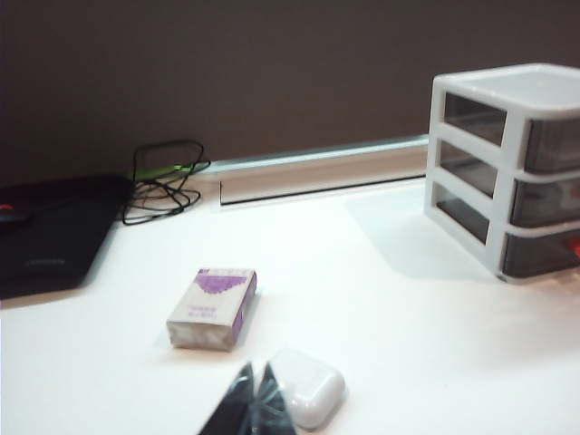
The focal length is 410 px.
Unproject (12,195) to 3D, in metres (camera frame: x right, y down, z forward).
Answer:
(-0.425, -0.035, 0.616)

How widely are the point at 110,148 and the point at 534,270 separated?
59.5 cm

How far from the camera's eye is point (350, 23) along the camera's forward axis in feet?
1.98

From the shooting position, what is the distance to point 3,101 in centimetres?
59.2

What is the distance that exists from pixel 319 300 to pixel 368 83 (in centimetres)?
40.7

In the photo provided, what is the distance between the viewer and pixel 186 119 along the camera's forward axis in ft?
2.10

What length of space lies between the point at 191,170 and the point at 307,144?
7.76 inches

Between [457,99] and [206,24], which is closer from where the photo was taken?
[457,99]

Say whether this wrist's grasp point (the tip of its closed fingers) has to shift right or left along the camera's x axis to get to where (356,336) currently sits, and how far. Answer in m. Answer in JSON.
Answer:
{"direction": "right", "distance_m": 0.057}

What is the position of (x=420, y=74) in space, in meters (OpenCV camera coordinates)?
(0.194, -0.228, 0.655)

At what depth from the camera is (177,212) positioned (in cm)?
57.1

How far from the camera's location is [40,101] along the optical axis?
0.60 m

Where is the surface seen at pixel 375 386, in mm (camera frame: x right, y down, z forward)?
(54, 117, 287)

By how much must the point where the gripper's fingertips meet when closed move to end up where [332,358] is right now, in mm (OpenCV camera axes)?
(35, 69, 219)

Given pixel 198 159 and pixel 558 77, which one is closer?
pixel 558 77

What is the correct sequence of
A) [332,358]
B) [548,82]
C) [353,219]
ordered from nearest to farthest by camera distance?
[332,358]
[548,82]
[353,219]

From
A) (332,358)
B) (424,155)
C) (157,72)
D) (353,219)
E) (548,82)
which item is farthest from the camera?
(424,155)

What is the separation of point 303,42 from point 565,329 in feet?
1.61

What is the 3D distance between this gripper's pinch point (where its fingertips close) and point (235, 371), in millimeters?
233

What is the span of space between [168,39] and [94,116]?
0.530 feet

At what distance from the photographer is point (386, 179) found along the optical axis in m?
0.61

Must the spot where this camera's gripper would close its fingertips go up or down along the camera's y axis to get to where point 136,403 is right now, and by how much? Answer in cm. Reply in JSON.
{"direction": "down", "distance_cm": 9.3}

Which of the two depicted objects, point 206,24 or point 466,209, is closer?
point 466,209

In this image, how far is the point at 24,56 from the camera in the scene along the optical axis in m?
0.57

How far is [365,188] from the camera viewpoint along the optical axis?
59.2 centimetres

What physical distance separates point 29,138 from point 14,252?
0.802ft

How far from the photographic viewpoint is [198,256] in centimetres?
46.3
